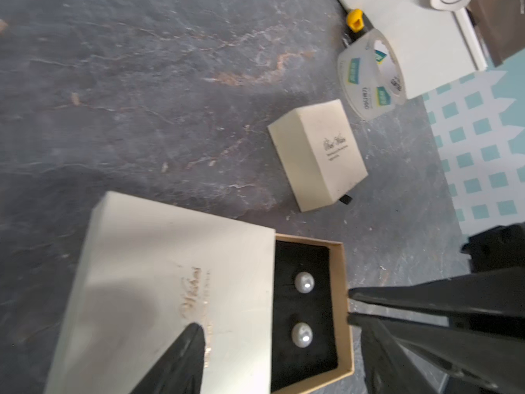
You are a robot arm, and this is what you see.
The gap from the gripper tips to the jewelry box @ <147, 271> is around 0.06 m.
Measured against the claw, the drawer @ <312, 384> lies right.
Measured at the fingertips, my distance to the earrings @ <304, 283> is 0.09 m.
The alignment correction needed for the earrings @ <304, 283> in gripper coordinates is 0.02 m right and 0.05 m down.
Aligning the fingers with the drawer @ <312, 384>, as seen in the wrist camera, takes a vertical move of 0.09 m down.
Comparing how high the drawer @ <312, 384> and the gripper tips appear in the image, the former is lower.
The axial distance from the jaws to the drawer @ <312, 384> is 0.03 m.
